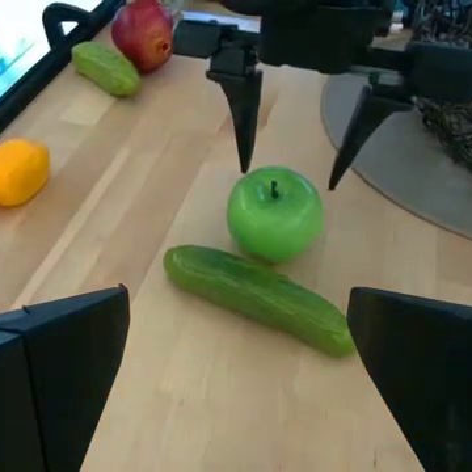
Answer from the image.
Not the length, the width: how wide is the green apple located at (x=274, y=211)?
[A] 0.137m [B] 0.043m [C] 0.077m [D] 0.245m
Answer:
C
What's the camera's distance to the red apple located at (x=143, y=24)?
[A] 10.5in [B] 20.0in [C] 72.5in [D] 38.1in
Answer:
B
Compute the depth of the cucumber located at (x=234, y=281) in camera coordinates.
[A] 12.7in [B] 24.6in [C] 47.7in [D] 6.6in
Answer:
A
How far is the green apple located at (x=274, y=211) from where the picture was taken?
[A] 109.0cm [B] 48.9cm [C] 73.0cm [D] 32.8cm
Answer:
D
